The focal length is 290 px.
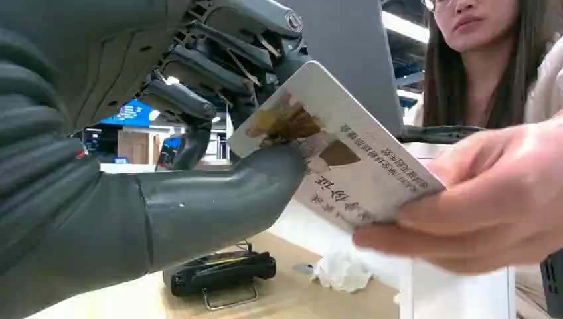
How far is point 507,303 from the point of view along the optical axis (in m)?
0.36

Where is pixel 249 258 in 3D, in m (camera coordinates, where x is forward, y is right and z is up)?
(0.560, -0.077, -0.183)

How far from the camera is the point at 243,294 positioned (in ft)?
1.76

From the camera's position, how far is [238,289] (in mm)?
558

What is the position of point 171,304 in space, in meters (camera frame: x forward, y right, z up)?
(0.499, -0.205, -0.246)

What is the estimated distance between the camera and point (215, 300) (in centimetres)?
51.3

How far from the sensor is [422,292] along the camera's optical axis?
1.039 feet

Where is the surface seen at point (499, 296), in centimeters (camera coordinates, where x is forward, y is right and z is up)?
(35.6, 26.6, -16.5)

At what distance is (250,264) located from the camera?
554 millimetres

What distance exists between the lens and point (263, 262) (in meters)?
0.56

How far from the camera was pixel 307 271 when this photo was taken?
647 millimetres

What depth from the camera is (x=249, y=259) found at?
55.9cm
